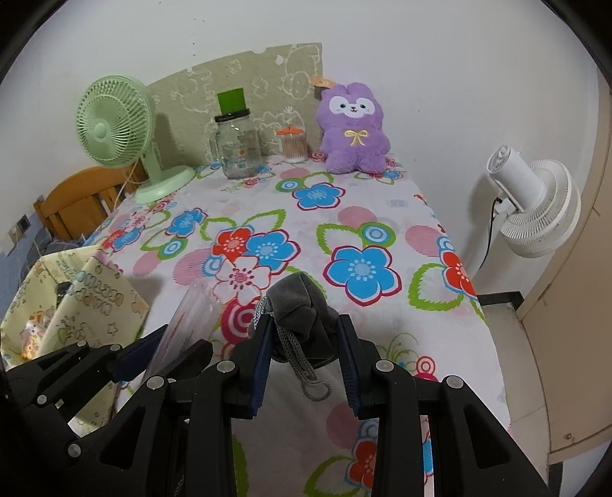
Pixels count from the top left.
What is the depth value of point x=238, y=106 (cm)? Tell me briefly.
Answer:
35.6 centimeters from the camera.
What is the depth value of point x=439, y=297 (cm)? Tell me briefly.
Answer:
20.3 centimeters from the camera.
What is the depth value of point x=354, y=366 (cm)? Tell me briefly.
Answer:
7.9 centimeters from the camera.
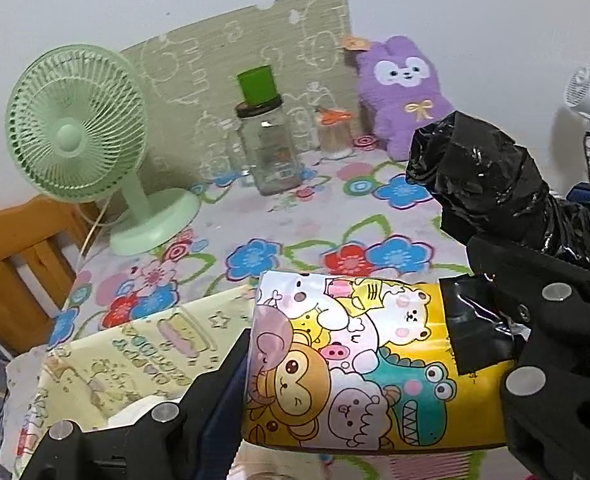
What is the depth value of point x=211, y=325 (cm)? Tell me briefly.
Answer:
27.6 centimeters from the camera.
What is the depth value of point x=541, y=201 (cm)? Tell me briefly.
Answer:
9.8 centimeters from the camera.
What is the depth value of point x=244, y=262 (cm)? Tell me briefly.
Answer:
46.7 centimeters from the camera.
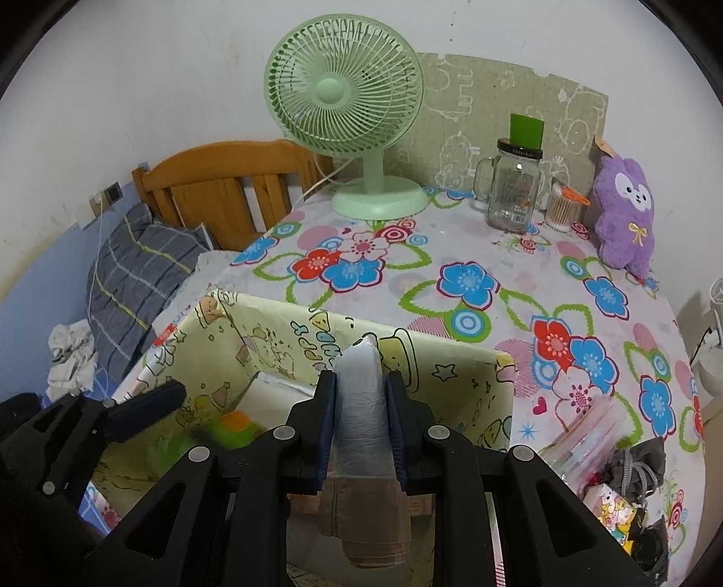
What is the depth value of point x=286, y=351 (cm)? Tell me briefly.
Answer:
17.9 centimeters from the camera.
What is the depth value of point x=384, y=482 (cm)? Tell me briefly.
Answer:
8.8 centimeters from the camera.
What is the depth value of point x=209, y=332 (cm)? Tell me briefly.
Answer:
17.2 centimeters from the camera.
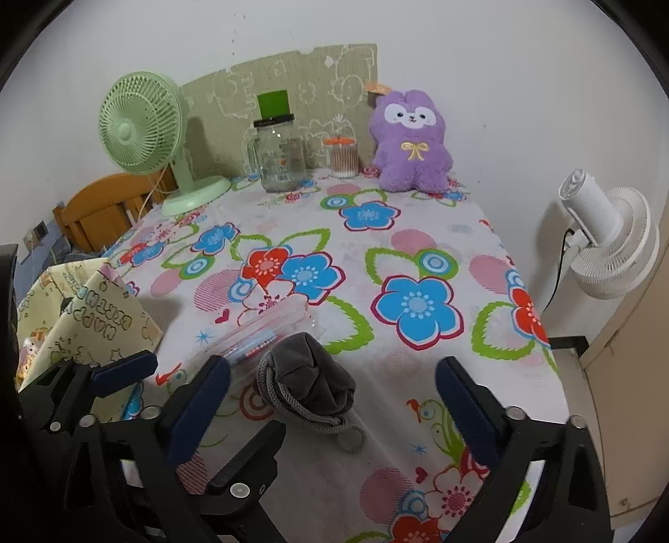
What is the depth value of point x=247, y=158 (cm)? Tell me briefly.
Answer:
53.5 centimeters from the camera.
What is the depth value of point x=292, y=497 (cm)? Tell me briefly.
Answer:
11.1 centimeters from the camera.
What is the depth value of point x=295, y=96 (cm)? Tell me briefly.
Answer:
42.5 centimeters from the camera.
